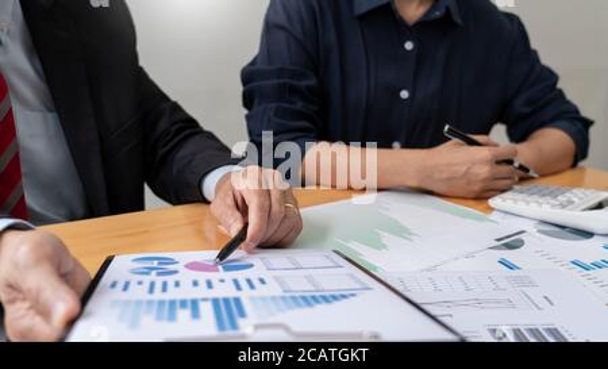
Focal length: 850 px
Q: If you measured from the camera, would the navy blue shirt sleeve at (538, 96) or the clipboard at (277, 326) be closer? Tell me briefly.
A: The clipboard, it seems.
Q: how far the document at (247, 302) from the clipboard at (277, 326)
Tell me briefly.
A: Around 3.7 cm, point to point.
Q: If you measured the black pen at (476, 142) with a tape, what would you get along its longest side? Tell me briefly.
A: Probably 11.5 cm.
